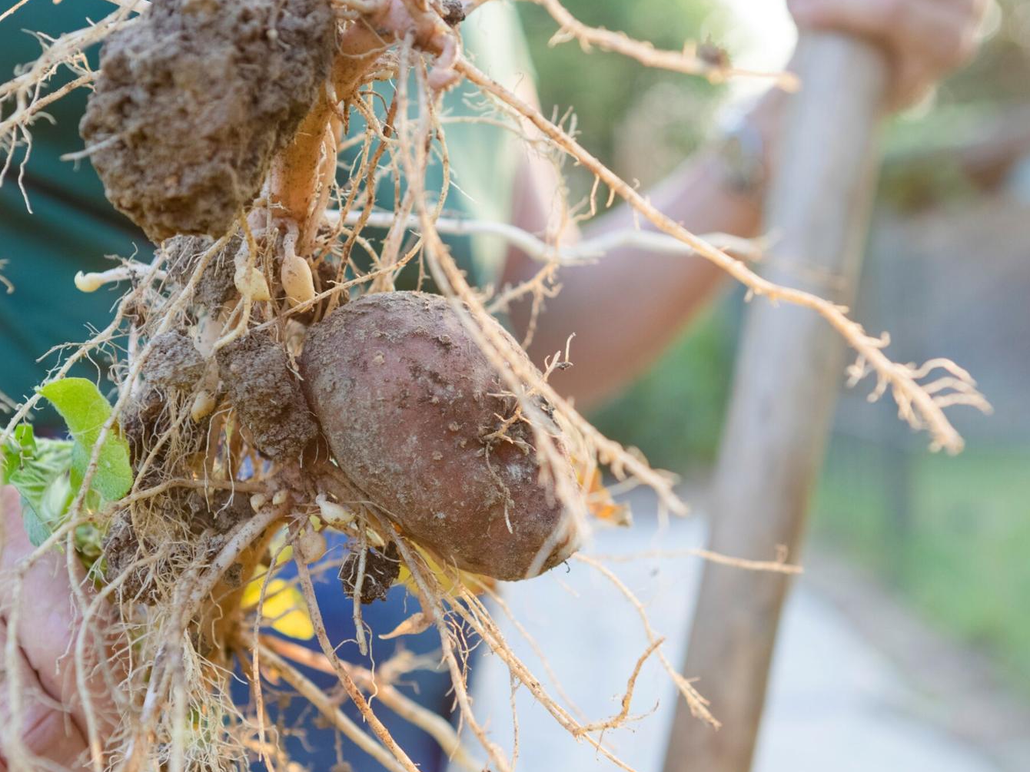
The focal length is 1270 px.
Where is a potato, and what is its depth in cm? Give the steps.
Location: (431, 433)
Edge pixels: (337, 309), (537, 569)
Span in the image = √((537 - 337)² + (569 - 309)²) = 328 px
Physical span ≈ 8.0 cm
Depth = focal length × physical span / span in the image = 1270 × 8.0 / 328 = 31.0 cm
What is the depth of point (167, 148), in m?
0.269
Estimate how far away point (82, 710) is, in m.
0.339
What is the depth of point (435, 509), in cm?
30.7
